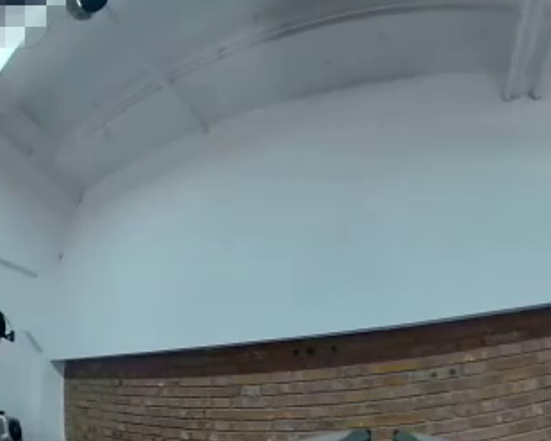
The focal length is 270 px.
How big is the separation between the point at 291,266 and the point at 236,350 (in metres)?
0.538

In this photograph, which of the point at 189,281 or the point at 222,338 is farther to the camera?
the point at 189,281

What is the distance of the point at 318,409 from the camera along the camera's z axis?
3.250 ft

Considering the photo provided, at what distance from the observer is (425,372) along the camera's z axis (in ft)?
2.810

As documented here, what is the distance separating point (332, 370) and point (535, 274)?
3.277 ft

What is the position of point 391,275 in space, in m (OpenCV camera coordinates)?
(0.467, 0.214, 1.021)

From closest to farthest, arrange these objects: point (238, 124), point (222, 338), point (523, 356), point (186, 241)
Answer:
point (523, 356) < point (222, 338) < point (186, 241) < point (238, 124)

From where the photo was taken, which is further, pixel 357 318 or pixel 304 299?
pixel 304 299

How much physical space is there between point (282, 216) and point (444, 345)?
100.8 cm

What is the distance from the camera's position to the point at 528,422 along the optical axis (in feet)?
1.720

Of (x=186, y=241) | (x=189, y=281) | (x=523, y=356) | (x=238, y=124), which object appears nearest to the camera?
(x=523, y=356)

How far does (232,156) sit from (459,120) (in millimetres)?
1393

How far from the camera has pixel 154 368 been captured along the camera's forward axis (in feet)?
5.096

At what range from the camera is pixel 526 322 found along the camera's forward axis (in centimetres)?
74.0

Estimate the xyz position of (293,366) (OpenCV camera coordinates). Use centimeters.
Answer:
(4.8, 66.8, 114.8)

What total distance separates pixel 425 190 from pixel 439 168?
0.509 ft

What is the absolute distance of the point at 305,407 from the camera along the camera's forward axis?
102.1 cm

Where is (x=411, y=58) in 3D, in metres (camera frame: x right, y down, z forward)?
(0.766, -1.111, 1.579)

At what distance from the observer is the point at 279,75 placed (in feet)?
6.193

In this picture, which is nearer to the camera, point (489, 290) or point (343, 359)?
point (489, 290)

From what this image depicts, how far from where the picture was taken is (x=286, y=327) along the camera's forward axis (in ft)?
3.675

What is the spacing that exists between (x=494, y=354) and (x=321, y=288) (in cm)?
82.0

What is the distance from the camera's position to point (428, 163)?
123.1 centimetres
